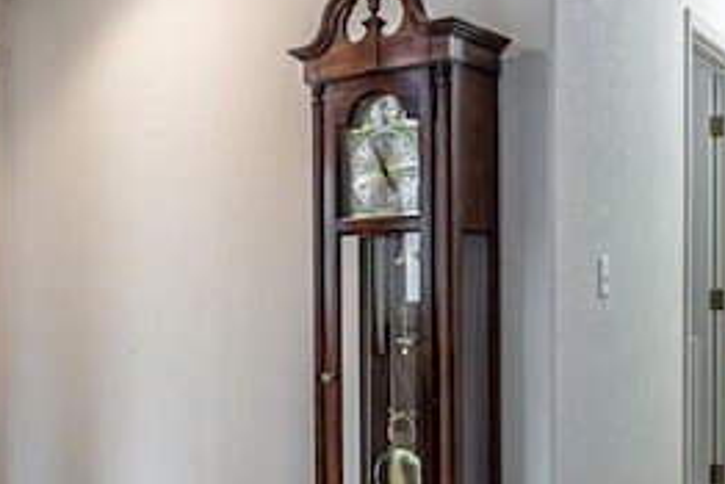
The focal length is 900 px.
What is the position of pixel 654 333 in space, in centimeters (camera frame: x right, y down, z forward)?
(91, 29, 294)

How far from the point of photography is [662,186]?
3.02 meters

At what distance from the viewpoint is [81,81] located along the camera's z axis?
11.6 ft

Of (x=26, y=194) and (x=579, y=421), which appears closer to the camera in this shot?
(x=579, y=421)

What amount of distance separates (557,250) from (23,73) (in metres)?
2.64

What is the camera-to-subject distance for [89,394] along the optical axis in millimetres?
3493

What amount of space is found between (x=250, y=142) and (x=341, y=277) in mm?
778

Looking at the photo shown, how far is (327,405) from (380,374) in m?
0.16

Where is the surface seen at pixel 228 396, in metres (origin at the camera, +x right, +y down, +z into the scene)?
(-0.46, 0.52, 2.98)

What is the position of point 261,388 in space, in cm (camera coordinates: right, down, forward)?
(-33, 47, 288)

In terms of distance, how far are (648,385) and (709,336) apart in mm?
1242

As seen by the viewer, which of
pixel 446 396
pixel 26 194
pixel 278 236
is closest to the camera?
pixel 446 396

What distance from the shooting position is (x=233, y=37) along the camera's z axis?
2956mm

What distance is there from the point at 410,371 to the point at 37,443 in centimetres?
219

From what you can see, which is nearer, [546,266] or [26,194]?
[546,266]

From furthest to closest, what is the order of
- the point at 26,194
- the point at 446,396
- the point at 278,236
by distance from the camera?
the point at 26,194 → the point at 278,236 → the point at 446,396

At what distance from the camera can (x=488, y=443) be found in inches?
90.2

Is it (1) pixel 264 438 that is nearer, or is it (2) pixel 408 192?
(2) pixel 408 192

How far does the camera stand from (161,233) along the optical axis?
10.5ft

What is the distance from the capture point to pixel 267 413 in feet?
9.40

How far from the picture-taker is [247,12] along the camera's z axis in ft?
9.57

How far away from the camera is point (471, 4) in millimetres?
2384

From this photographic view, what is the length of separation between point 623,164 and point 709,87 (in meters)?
1.49
